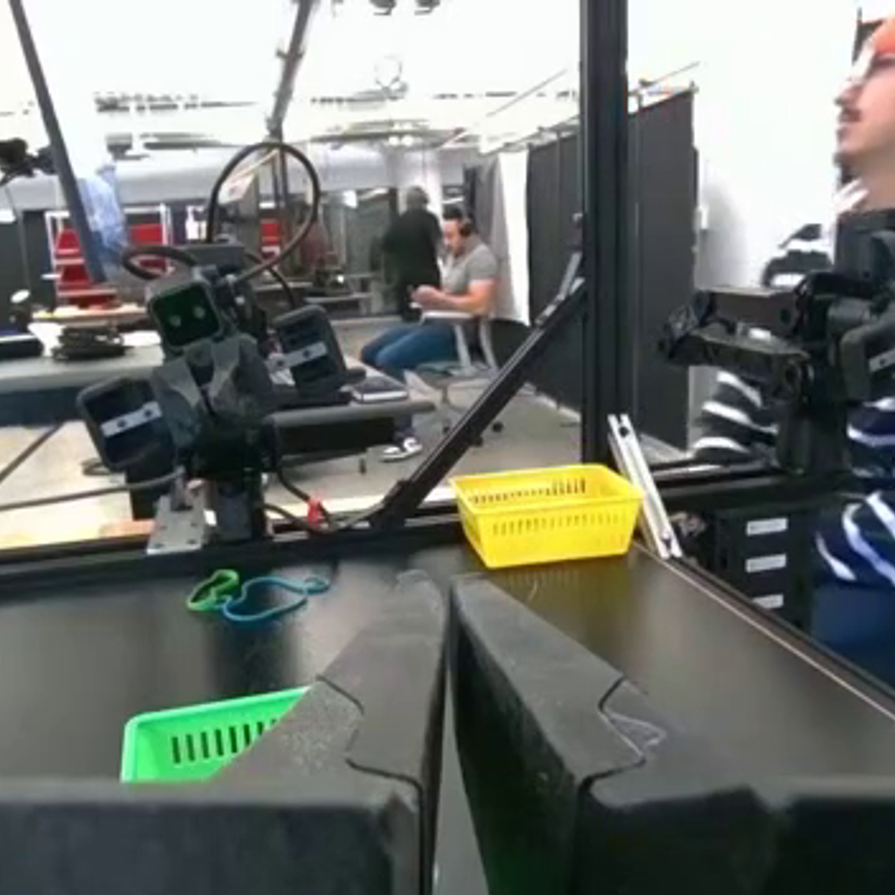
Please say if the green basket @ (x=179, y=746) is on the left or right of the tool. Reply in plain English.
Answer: Relative to the gripper, the green basket @ (x=179, y=746) is on the left.
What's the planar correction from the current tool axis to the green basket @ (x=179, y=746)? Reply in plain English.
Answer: The sideways and vertical offset from the gripper's axis to the green basket @ (x=179, y=746) is 105 millimetres to the left and 212 millimetres down.
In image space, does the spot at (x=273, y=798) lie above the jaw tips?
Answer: No.
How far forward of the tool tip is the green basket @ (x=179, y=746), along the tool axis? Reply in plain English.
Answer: Projected onto the approach axis, the distance from the fingertips to the green basket @ (x=179, y=746) comes to 236 millimetres.
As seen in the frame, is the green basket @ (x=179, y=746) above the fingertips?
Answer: No.
